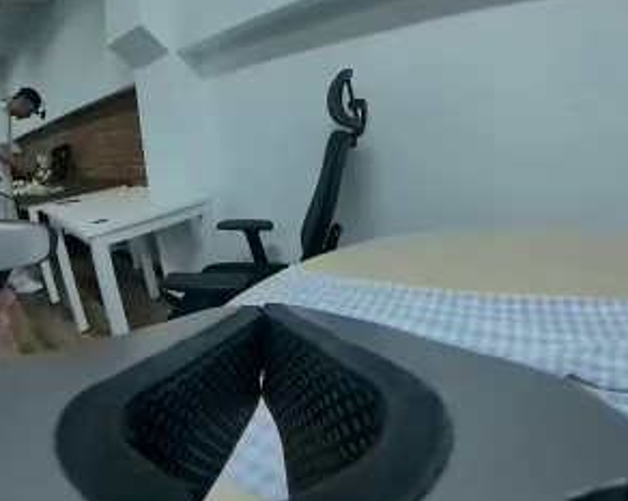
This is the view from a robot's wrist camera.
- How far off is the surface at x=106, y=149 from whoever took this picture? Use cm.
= 226.8
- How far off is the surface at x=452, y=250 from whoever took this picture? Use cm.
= 68.7
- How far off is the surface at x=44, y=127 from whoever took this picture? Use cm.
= 298.1
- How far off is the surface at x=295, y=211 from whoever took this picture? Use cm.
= 144.5
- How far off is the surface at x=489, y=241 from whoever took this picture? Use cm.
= 69.5
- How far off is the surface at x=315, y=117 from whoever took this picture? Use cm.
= 122.9
